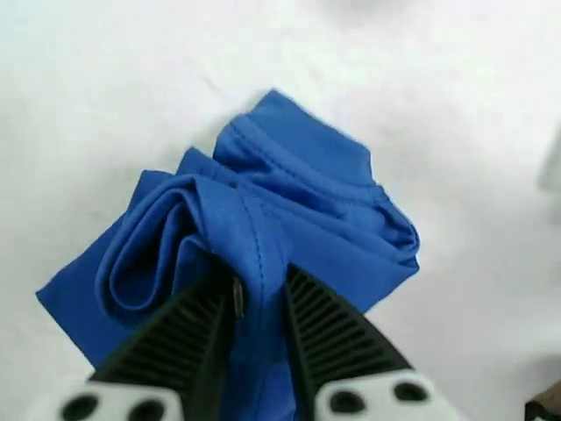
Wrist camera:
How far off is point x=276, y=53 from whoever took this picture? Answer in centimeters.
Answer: About 17.5 centimeters
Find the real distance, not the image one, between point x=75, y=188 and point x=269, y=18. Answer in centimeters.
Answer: About 12.0 centimeters
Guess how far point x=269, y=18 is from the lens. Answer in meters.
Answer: About 0.171 meters
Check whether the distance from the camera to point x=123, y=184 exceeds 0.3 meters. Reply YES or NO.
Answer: NO
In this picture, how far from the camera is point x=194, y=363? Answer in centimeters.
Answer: About 8.6 centimeters
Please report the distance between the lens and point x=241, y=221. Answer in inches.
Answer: About 4.8 inches
